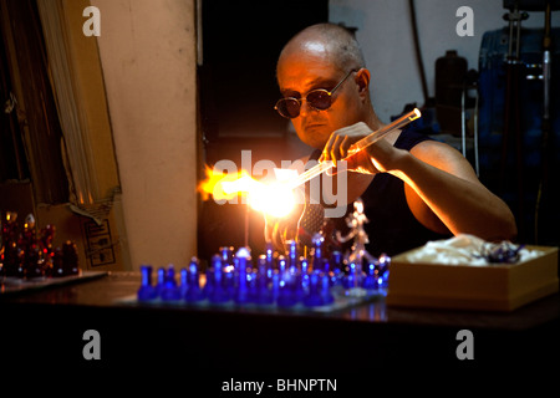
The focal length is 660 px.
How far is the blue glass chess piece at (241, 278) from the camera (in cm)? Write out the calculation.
Edges: (243, 247), (239, 303)
Actual size ≈ 17.5 cm
Size in the image = √((243 − 239)² + (303 − 247)²) = 56 px
Depth = focal length × actual size ÷ size in the image = 660 × 17.5 ÷ 56 = 206.2 cm
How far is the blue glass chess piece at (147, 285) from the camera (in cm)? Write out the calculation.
Edges: (147, 265), (147, 301)
Actual size ≈ 11.5 cm
Size in the image = 301 − 265 = 36 px
Depth = focal length × actual size ÷ size in the image = 660 × 11.5 ÷ 36 = 210.8 cm
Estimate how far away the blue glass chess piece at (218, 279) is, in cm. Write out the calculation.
Edges: (217, 254), (217, 303)
Actual size ≈ 15.1 cm
Size in the image = 303 − 254 = 49 px
Depth = focal length × actual size ÷ size in the image = 660 × 15.1 ÷ 49 = 203.4 cm
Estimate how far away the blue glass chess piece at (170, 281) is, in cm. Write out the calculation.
Edges: (170, 265), (170, 301)
Actual size ≈ 11.3 cm
Size in the image = 301 − 265 = 36 px
Depth = focal length × actual size ÷ size in the image = 660 × 11.3 ÷ 36 = 207.2 cm
